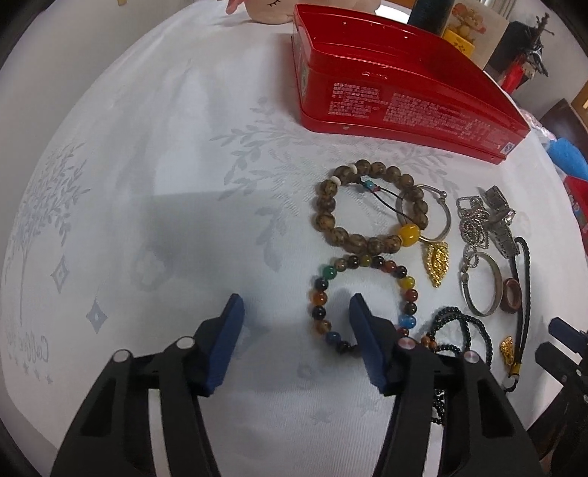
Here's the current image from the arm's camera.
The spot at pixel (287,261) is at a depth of 0.13 m.
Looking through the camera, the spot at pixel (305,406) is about 0.10 m away.
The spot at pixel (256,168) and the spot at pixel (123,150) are 0.14 m apart.
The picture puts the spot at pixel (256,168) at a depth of 0.15 m.
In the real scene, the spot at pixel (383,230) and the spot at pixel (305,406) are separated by 0.12 m, point to point.
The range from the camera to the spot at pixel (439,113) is 0.14 m.
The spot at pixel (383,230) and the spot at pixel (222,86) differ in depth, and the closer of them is the spot at pixel (383,230).
